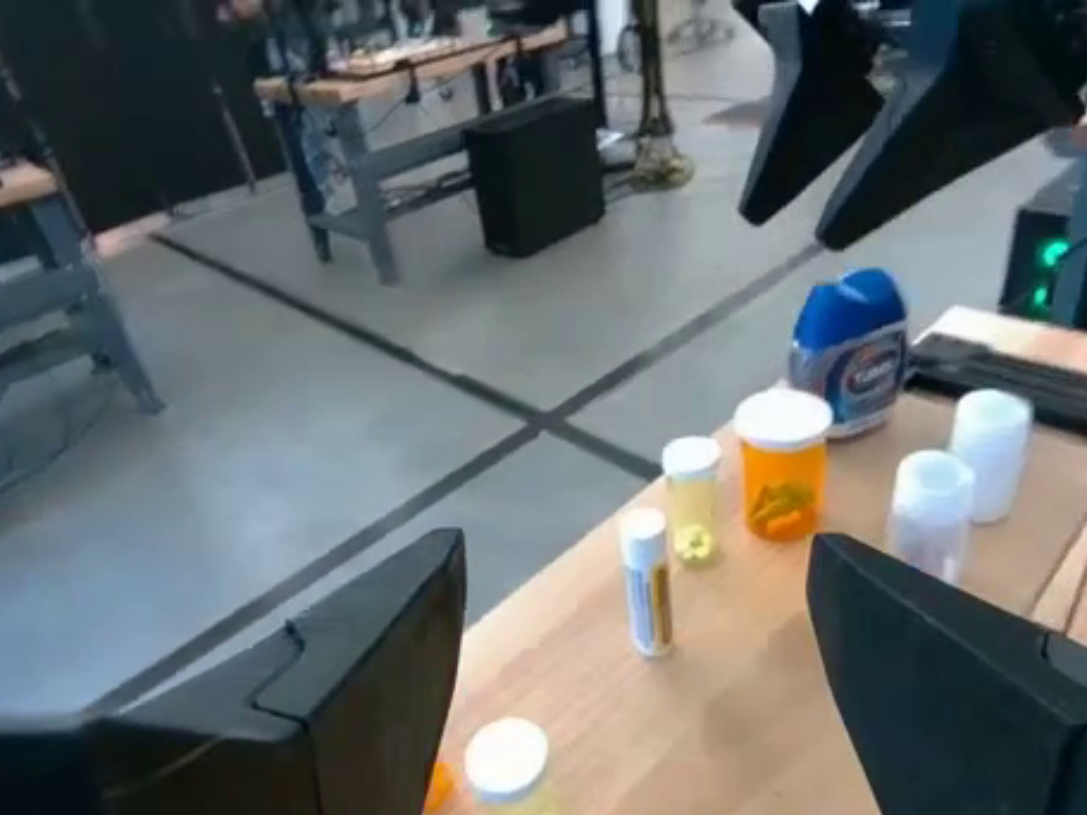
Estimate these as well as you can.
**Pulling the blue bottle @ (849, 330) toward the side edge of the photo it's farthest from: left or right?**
left

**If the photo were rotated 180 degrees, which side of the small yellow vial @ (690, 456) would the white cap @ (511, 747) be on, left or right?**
right

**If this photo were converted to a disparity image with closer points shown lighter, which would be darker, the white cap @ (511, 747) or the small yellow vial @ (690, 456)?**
the small yellow vial

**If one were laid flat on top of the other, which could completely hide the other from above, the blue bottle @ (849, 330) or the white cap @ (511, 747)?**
the blue bottle

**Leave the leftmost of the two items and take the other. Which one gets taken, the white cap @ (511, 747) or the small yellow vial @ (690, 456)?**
the small yellow vial

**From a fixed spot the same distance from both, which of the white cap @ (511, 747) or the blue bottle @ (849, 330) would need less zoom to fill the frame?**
the blue bottle

